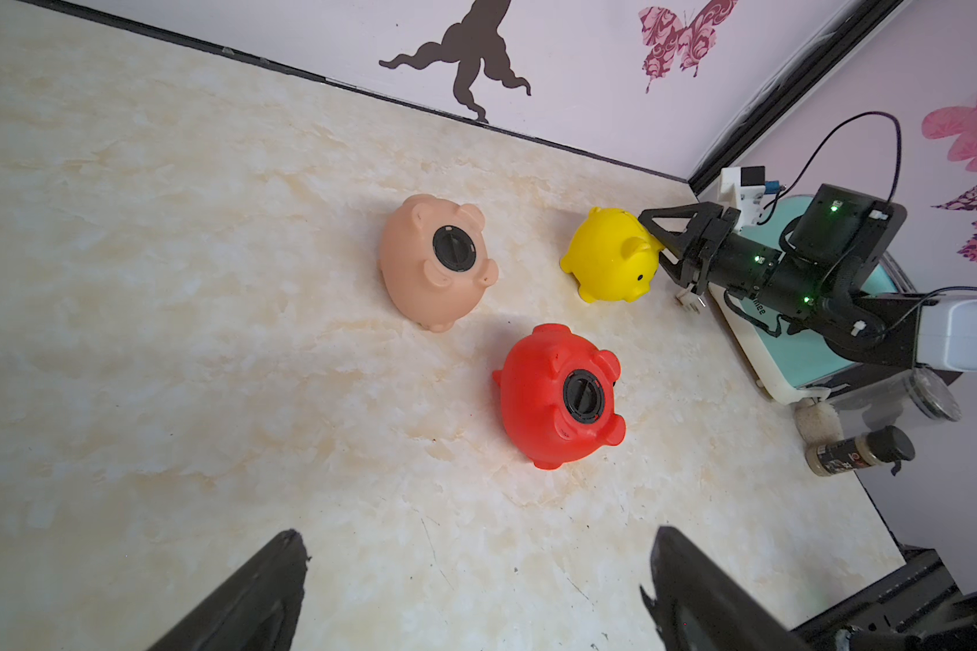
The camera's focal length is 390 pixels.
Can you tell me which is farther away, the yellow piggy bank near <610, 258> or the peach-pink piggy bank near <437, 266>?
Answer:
The yellow piggy bank
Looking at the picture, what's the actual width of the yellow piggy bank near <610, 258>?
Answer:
10.6 centimeters
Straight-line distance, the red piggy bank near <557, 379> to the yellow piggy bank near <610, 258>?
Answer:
20.6 centimeters
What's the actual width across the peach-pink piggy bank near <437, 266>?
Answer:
10.8 centimeters
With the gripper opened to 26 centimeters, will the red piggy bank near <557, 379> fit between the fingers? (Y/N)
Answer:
Y
